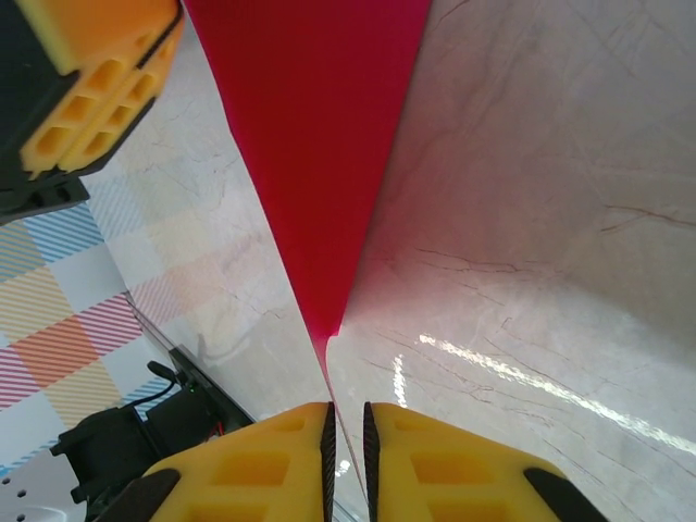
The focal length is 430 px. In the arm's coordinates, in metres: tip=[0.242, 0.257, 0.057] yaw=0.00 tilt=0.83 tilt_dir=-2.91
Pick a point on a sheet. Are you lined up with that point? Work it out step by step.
Sheet: pixel (315, 141)
Spot straight below the gripper: (476, 315)
Gap right in the picture ≈ -0.063 m
Gap up in the picture ≈ 0.035 m
Picture right, in the arm's axes = (cos(yaw), sin(yaw)) = (cos(0.00), sin(0.00)) = (1.000, 0.000)
Picture up, in the arm's axes = (-sin(yaw), cos(yaw)) = (0.000, 1.000)
Move = gap right * picture right + gap up * picture up = -0.063 * (1.000, 0.000) + 0.035 * (0.000, 1.000) = (-0.063, 0.035) m
Target = tip + move = (0.242, 0.257) + (-0.063, 0.035) = (0.179, 0.292) m
Distance to move = sqrt((-0.063)^2 + 0.035^2) = 0.072 m
Lined up (within 0.02 m)? 0.072 >= 0.02, so no
